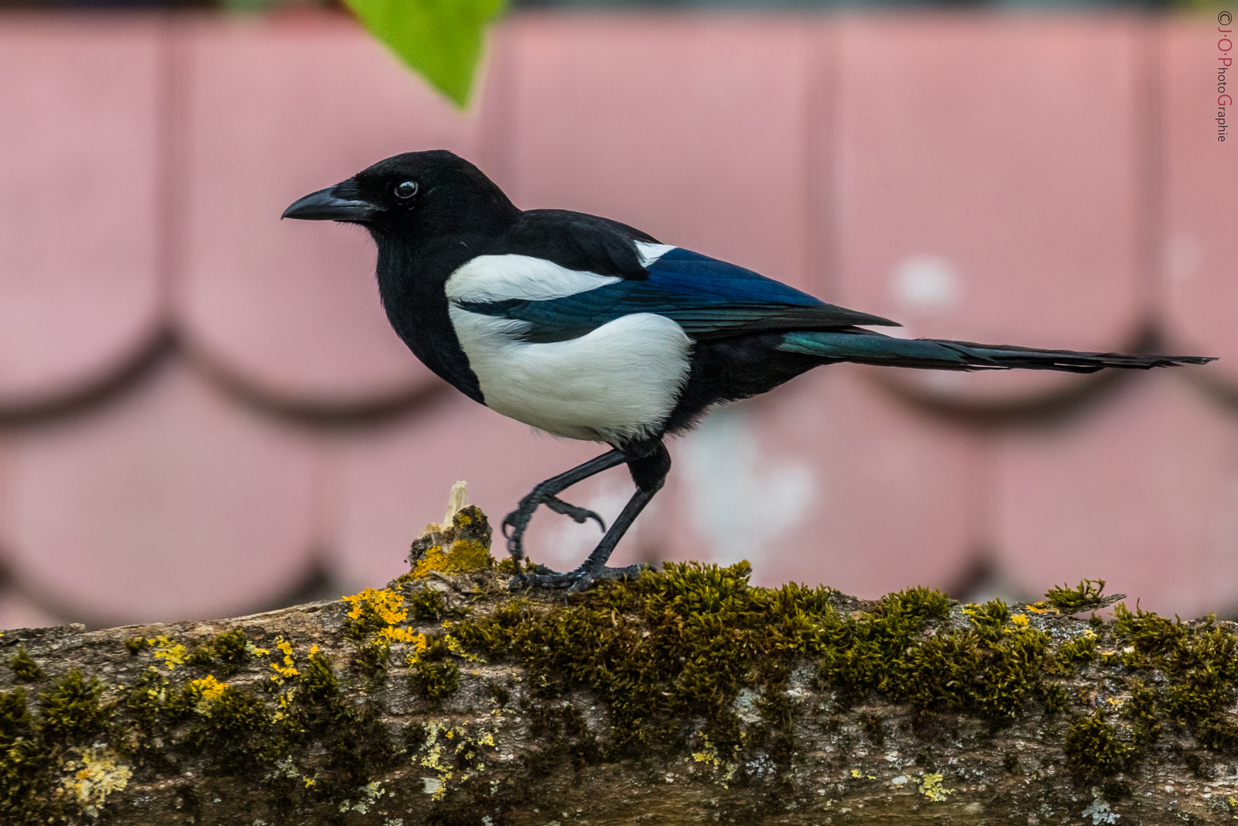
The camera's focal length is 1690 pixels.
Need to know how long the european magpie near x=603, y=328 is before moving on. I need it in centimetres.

close to 43.0 cm

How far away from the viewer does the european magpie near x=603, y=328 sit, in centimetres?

The european magpie near x=603, y=328 sits about 78.0 cm away.

